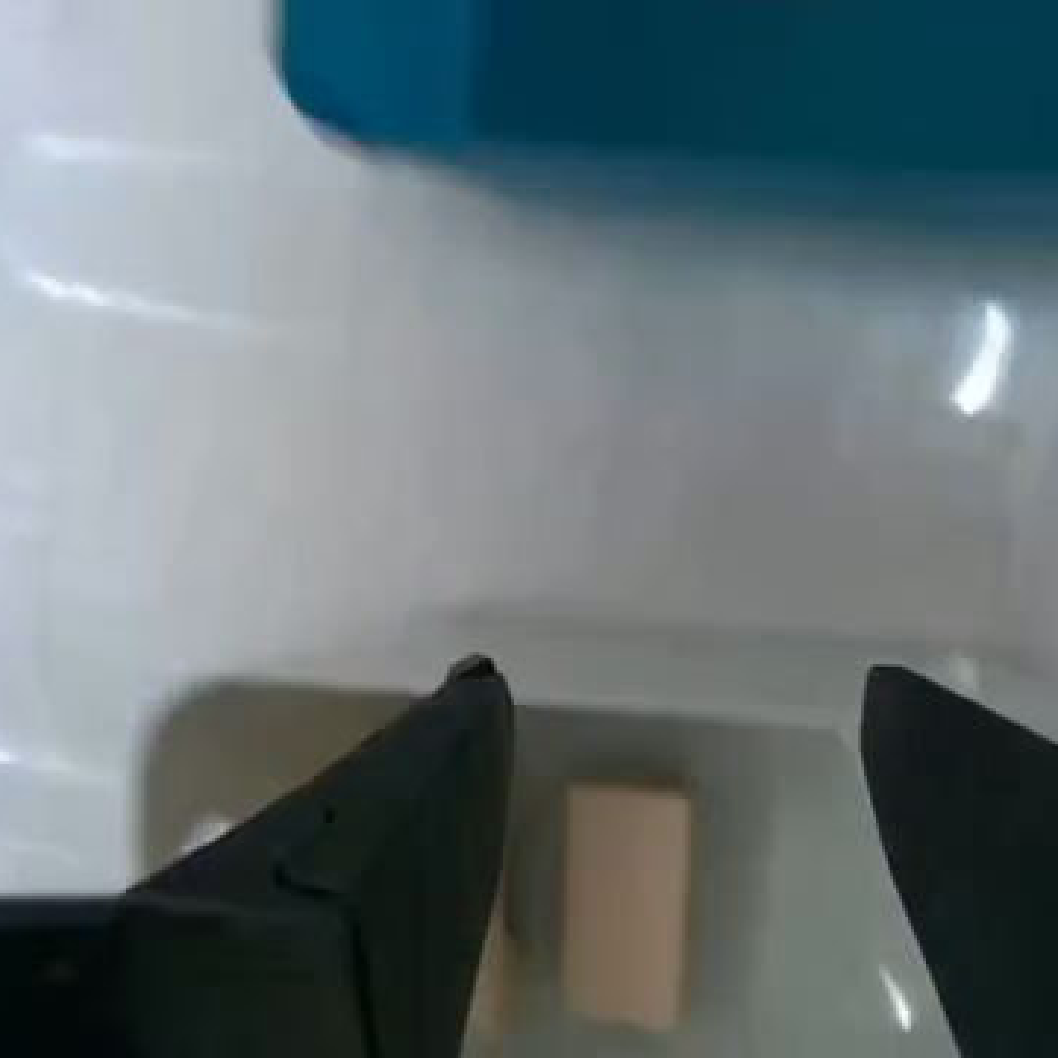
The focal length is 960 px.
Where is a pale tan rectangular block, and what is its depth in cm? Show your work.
Position in the image: (633, 821)
Edge pixels: (565, 905), (685, 909)
Size in the image = sqrt((685 - 565)^2 + (909 - 905)^2) = 120 px
Physical size: about 2.9 cm
Distance = focal length * physical size / size in the image = 960 * 2.9 / 120 = 23.2 cm
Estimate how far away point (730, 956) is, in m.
0.247
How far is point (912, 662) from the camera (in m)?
0.230
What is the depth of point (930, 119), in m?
0.215
